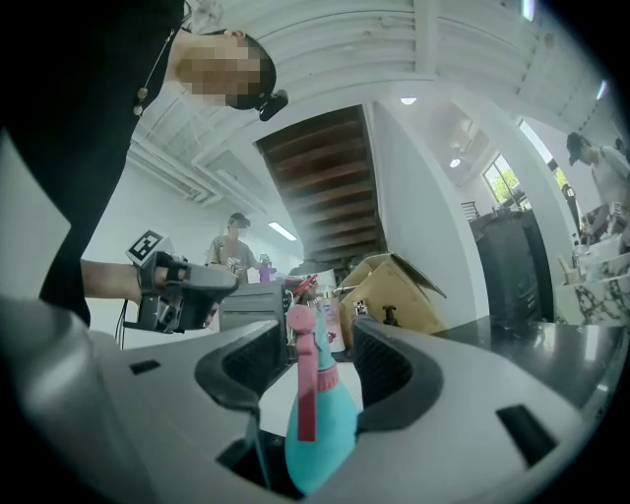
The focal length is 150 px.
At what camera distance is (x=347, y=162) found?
5.474 ft

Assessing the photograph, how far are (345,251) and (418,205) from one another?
1.574 m

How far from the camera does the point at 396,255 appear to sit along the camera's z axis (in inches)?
17.89

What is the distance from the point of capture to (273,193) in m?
2.266

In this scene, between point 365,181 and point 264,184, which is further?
point 264,184

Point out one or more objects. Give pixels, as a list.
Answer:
- bottle (320, 428)

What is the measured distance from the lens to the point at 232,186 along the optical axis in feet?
6.279

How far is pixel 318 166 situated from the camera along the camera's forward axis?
5.582 feet

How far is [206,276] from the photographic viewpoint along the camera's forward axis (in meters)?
0.181

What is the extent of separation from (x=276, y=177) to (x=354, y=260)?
1.404 meters

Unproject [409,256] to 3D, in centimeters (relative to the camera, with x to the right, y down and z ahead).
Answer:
(97.9, 6.1, 139.9)

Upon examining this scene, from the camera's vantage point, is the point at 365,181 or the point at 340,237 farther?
the point at 340,237

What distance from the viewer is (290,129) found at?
139.5 centimetres

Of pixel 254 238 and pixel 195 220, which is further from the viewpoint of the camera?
pixel 254 238

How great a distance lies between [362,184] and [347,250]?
3.632 ft

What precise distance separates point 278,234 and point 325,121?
281.2 centimetres

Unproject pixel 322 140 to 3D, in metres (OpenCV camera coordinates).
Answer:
(0.074, -1.253, 1.463)

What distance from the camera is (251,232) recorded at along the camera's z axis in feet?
10.184
